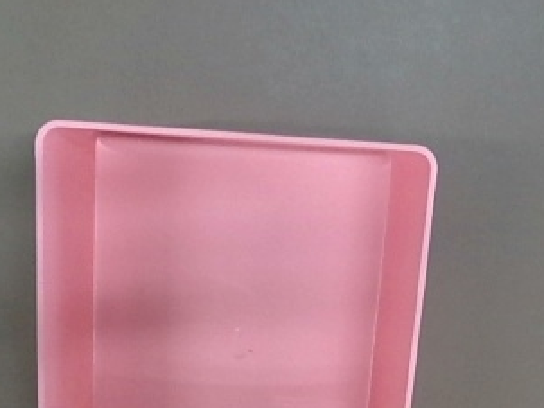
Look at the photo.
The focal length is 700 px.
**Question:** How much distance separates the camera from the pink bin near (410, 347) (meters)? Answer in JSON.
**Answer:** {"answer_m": 0.445}

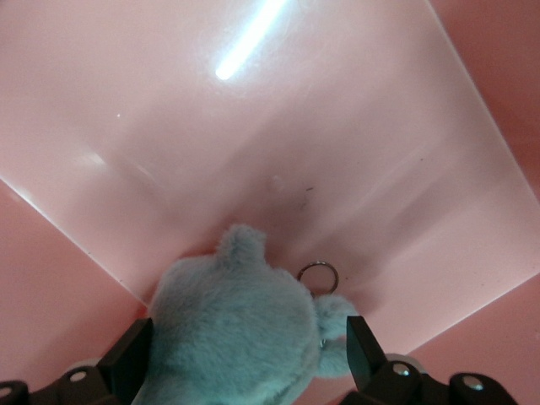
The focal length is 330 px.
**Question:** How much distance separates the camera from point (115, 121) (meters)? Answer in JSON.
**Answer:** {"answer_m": 0.161}

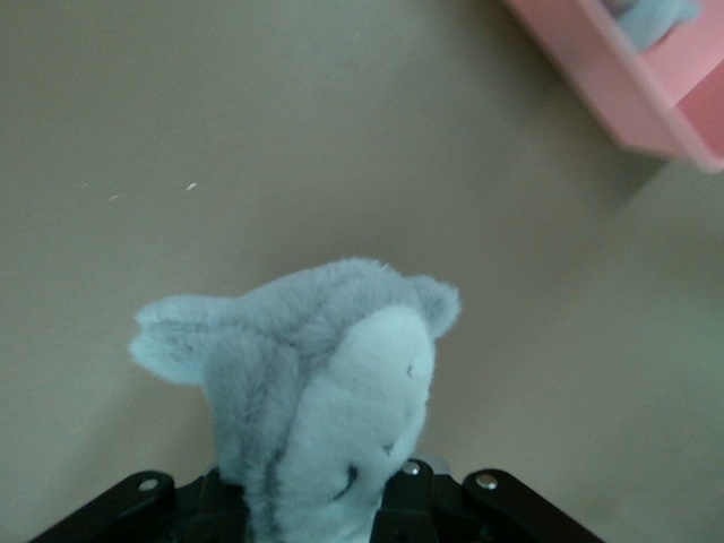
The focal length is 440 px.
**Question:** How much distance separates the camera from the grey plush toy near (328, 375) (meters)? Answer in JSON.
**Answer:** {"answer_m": 0.107}

